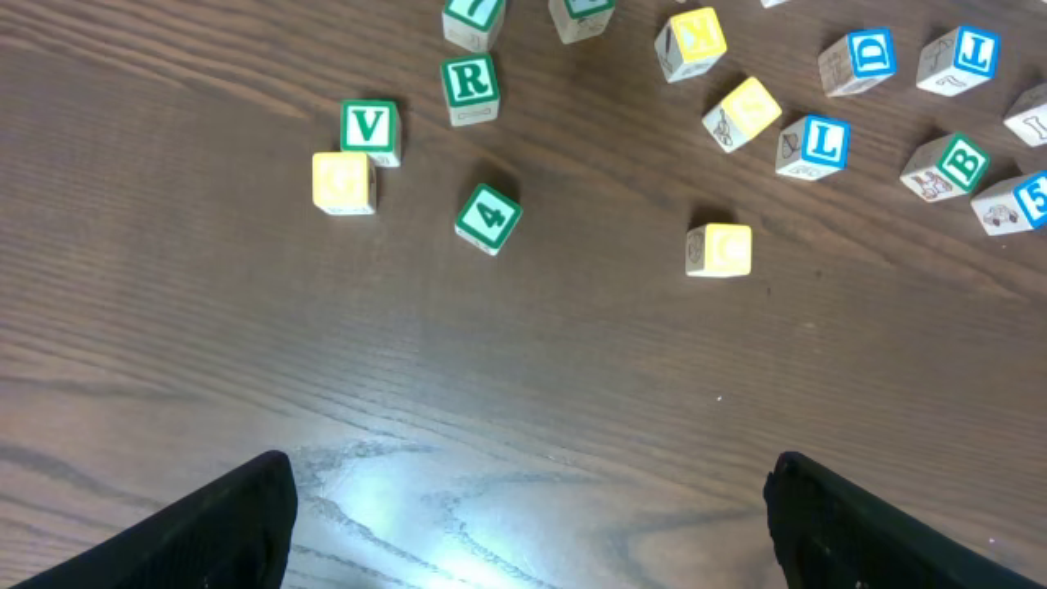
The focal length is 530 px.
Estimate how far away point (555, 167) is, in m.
0.34
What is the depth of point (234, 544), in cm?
8.0
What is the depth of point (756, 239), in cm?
35.6
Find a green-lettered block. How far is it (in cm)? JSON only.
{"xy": [488, 218], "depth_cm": 30.8}
